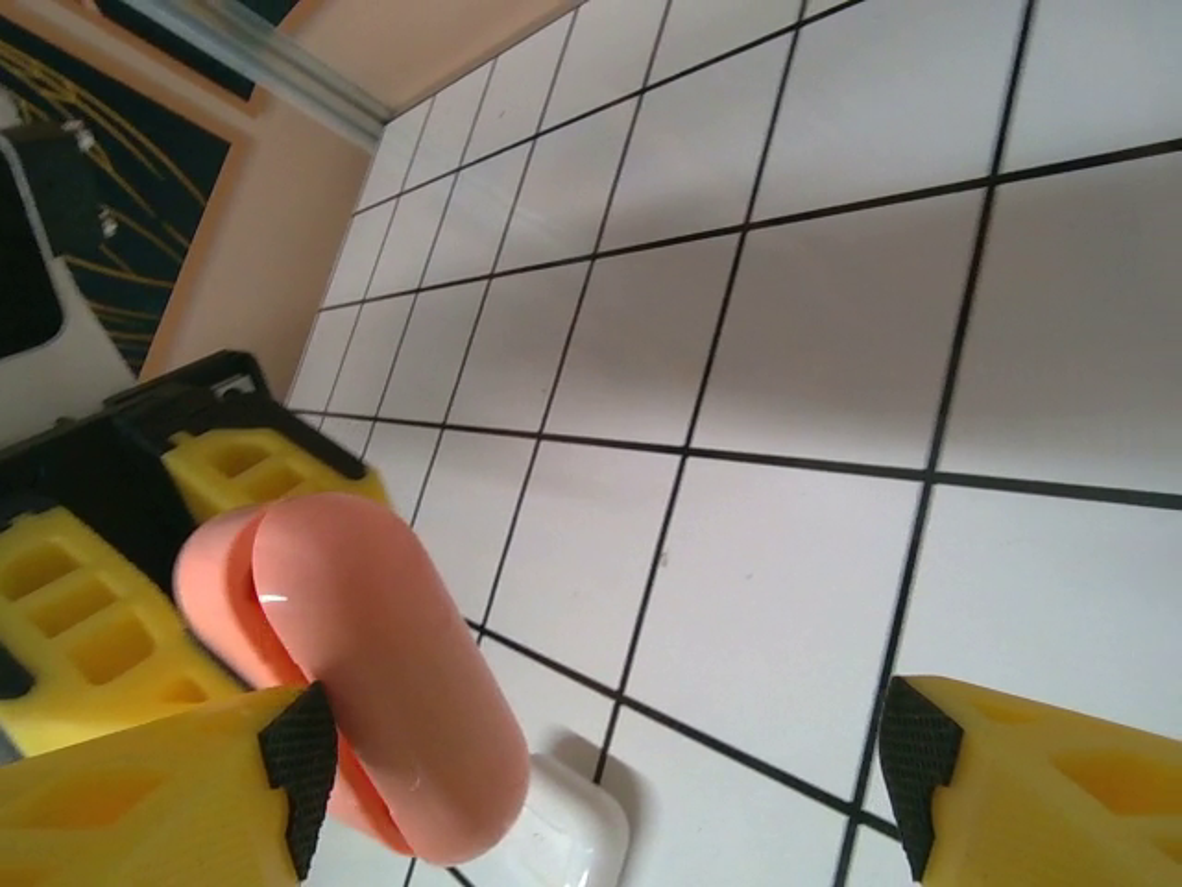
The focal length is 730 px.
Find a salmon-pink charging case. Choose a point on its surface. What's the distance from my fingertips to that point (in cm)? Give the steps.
Where the fingertips would meet: at (606, 720), depth ≈ 9.3 cm
Salmon-pink charging case: at (305, 590), depth ≈ 8.7 cm
Forward = object depth - fingertip depth = 8.7 - 9.3 = -0.6 cm
Right of the fingertips ≈ -3.6 cm
Down from the fingertips ≈ -1.8 cm
Distance = sqrt(forward^2 + right^2 + down^2) = sqrt((-0.6)^2 + (-3.6)^2 + (-1.8)^2) = 4.1 cm
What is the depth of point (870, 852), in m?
0.20
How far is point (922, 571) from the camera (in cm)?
21.3
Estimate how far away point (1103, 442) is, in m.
0.19
